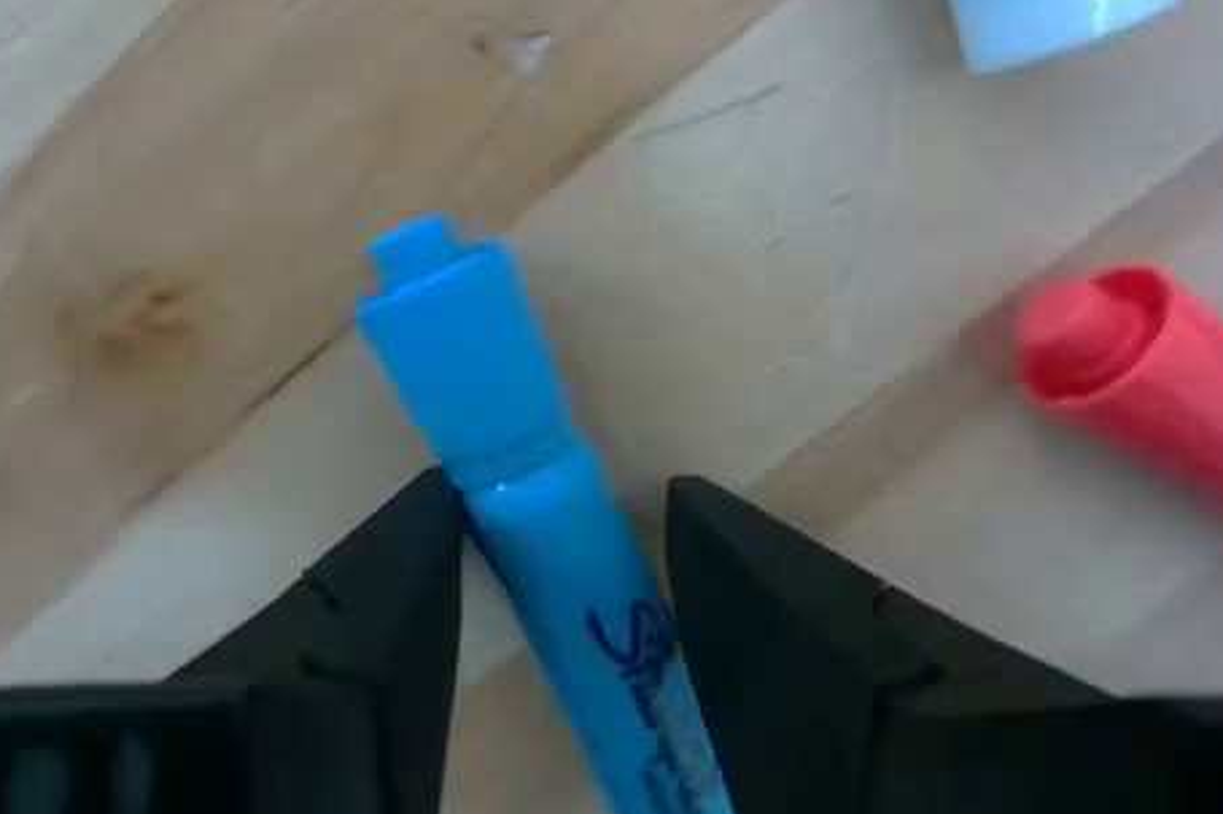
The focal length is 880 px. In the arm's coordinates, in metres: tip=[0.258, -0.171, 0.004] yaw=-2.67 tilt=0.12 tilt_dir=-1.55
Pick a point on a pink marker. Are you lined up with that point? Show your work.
Pink marker: pixel (1200, 405)
Spot straight below the gripper: (573, 510)
Error right in the picture ≈ 0.066 m
Error up in the picture ≈ 0.017 m
Picture right, in the arm's axes = (cos(yaw), sin(yaw)) = (cos(-2.67), sin(-2.67)) = (-0.891, -0.454)
Picture up, in the arm's axes = (-sin(yaw), cos(yaw)) = (0.454, -0.891)
Move = error right × picture right + error up × picture up = 0.066 × (-0.891, -0.454) + 0.017 × (0.454, -0.891) = (-0.051, -0.045) m
Target = tip + move = (0.258, -0.171) + (-0.051, -0.045) = (0.207, -0.216) m
Distance to move = √((-0.051)² + (-0.045)²) = 0.068 m
Lined up (within 0.02 m)? 0.068 ≥ 0.02, so no
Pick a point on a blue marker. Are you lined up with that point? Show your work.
Blue marker: pixel (499, 405)
Spot straight below the gripper: (573, 510)
Error right in the picture ≈ -0.009 m
Error up in the picture ≈ 0.017 m
Picture right, in the arm's axes = (cos(yaw), sin(yaw)) = (cos(-2.67), sin(-2.67)) = (-0.891, -0.454)
Picture up, in the arm's axes = (-sin(yaw), cos(yaw)) = (0.454, -0.891)
Move = error right × picture right + error up × picture up = -0.009 × (-0.891, -0.454) + 0.017 × (0.454, -0.891) = (0.016, -0.011) m
Target = tip + move = (0.258, -0.171) + (0.016, -0.011) = (0.274, -0.182) m
Distance to move = √(0.016² + (-0.011)²) = 0.019 m
Lined up (within 0.02 m)? 0.019 < 0.02, so yes
